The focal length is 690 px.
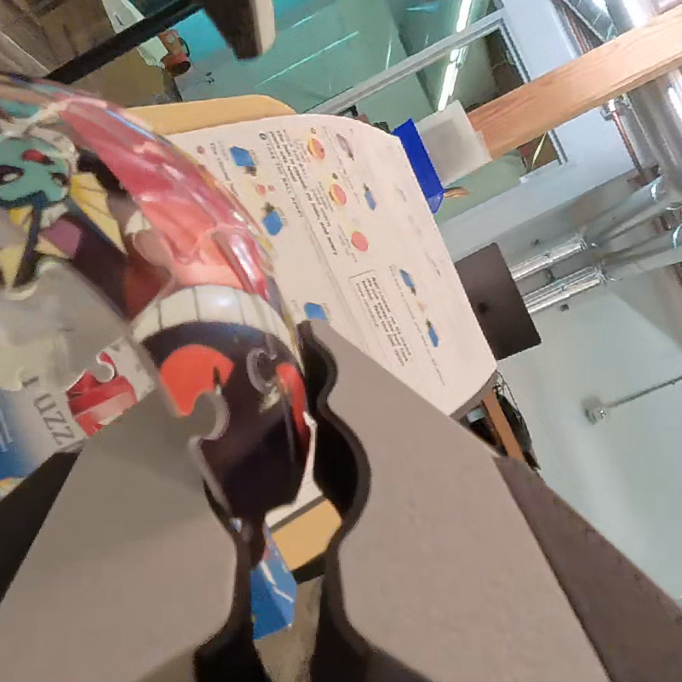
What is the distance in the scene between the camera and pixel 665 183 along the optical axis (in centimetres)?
339.4

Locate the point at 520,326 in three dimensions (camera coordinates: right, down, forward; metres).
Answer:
(0.492, -0.028, 1.986)

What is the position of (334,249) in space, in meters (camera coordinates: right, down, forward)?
(-0.009, -0.071, 0.566)

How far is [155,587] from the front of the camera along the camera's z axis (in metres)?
0.072

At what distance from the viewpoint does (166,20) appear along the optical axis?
1.833 m

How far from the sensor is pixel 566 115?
2.880 meters

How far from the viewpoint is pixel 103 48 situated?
6.032 ft

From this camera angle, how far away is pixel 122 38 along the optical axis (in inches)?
72.46

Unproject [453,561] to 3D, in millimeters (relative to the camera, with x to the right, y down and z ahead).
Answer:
(13, 26, 79)

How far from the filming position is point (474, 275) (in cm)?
201.9

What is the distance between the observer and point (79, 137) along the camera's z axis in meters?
0.091

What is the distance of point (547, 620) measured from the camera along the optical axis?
73mm
